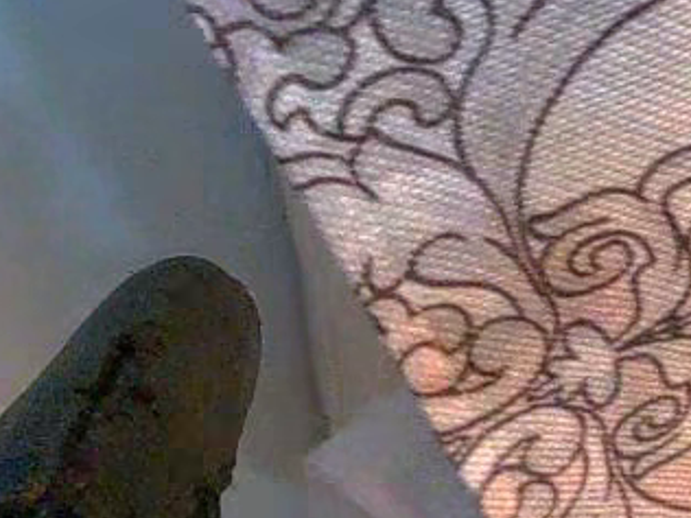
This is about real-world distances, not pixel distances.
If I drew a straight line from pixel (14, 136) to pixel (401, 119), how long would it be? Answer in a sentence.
It comes to 0.257 meters.
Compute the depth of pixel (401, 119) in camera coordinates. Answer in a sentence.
That's 0.140 meters.
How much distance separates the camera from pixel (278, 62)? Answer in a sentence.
It's about 0.132 meters away.
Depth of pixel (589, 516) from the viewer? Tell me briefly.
Looks like 0.188 meters.
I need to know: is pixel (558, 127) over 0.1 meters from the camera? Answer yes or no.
yes
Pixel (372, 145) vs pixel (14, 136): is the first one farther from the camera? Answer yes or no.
no
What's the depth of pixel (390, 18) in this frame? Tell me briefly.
0.130 meters or so.
